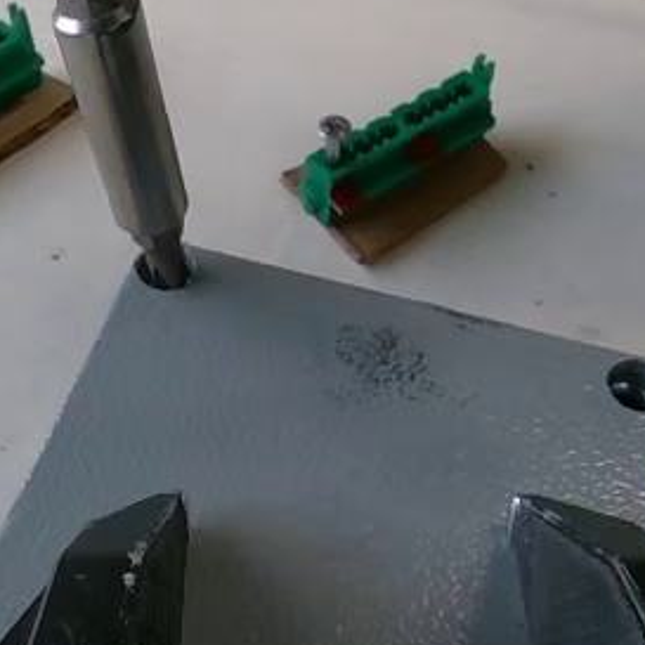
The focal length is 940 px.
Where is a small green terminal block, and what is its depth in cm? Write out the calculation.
Pixel: (383, 157)
Opposite edges: (304, 201), (488, 94)
Size in the image = √((488 - 304)² + (201 - 94)²) = 213 px
Actual size ≈ 4.5 cm
Distance from the camera = focal length · actual size / size in the image = 940 · 4.5 / 213 = 19.9 cm
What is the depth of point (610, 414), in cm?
10.5
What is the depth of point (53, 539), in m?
0.090
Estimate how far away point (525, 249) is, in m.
0.195
